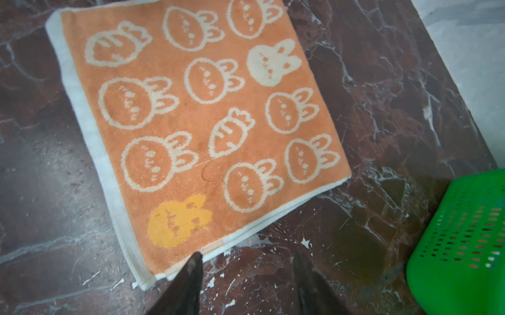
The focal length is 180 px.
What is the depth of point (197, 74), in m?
0.20
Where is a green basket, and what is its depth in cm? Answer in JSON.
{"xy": [456, 264], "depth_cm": 18.7}
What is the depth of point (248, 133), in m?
0.21
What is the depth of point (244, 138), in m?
0.20
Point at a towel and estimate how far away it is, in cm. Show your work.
Location: (209, 132)
Edge pixels: (90, 154), (312, 75)
Size in pixels = sqrt((312 - 90)^2 + (154 - 75)^2) = 236 px
Actual size: about 25.6 cm
Depth = focal length * actual size / size in pixels = 180 * 25.6 / 236 = 19.5 cm
